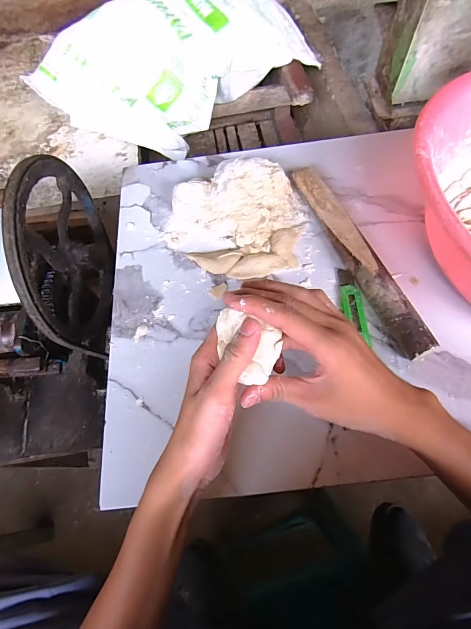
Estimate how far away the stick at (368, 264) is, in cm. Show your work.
Endpoints: (294, 169), (422, 354)
Physical span: about 28.7 cm
Apparent span = sqrt((422 - 294)^2 + (354 - 169)^2) = 225 px
Focal length: about 340 px
Depth = focal length * physical span / apparent span = 340 * 28.7 / 225 = 43.4 cm
